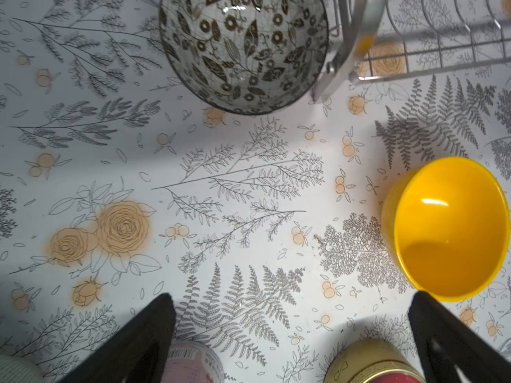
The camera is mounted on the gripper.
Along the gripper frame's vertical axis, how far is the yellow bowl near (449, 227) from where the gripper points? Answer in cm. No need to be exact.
down 8
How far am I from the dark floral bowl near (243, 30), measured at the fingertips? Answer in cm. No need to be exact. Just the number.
21
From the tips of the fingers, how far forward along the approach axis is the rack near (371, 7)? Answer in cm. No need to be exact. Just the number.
8
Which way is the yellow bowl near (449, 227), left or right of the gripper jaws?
right
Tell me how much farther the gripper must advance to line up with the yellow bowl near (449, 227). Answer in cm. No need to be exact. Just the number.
13
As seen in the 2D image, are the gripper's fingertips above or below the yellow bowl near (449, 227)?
below
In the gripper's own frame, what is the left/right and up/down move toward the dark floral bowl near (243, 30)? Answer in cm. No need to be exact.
left 4 / up 9
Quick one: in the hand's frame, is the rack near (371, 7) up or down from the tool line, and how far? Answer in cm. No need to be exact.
up 10
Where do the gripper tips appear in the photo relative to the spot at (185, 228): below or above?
below
